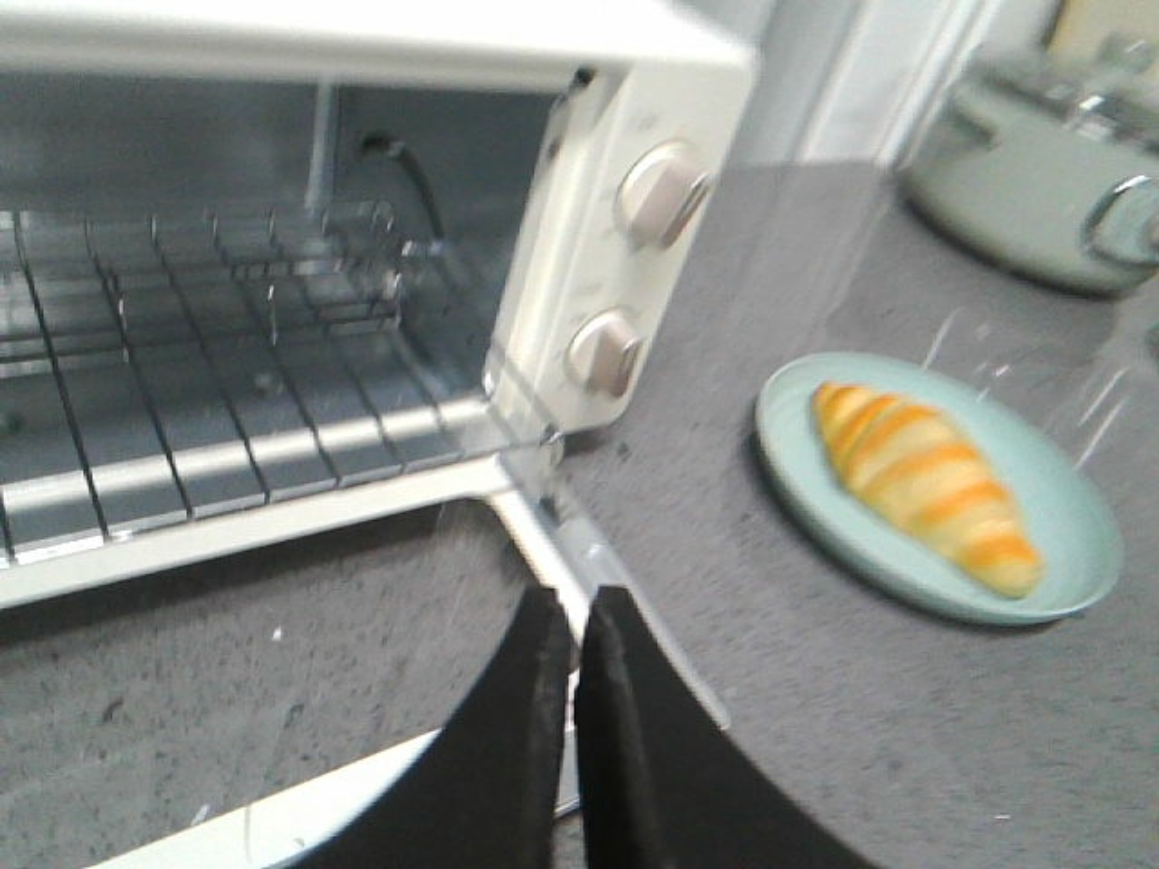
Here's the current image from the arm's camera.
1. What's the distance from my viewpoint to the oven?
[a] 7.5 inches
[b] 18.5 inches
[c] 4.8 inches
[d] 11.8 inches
b
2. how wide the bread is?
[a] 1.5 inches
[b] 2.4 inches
b
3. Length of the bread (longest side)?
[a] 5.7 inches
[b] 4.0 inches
a
